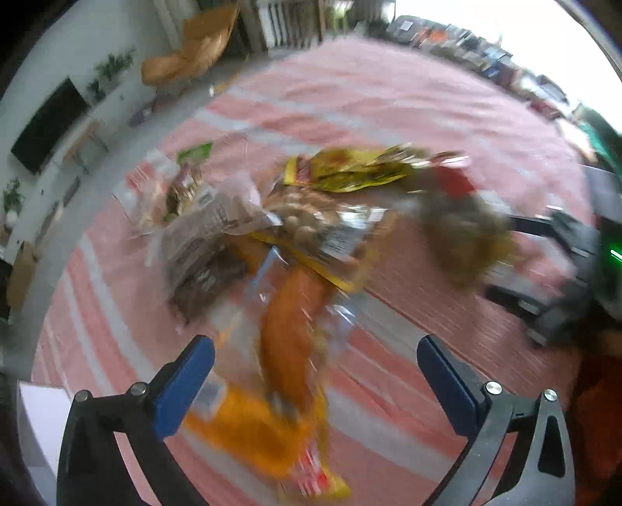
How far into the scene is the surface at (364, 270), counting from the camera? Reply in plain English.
The z-distance from the camera to the surface at (364, 270) is 18.8 centimetres.

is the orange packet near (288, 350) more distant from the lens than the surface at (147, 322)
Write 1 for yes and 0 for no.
0

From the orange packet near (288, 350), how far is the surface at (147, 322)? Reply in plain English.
Going straight from the orange packet near (288, 350) to the surface at (147, 322) covers 16.3 centimetres.

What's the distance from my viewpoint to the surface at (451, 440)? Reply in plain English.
The z-distance from the camera to the surface at (451, 440) is 13.3 centimetres.

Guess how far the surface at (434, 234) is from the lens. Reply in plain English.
The z-distance from the camera to the surface at (434, 234) is 18.0 centimetres.

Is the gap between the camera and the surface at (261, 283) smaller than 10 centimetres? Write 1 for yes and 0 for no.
0

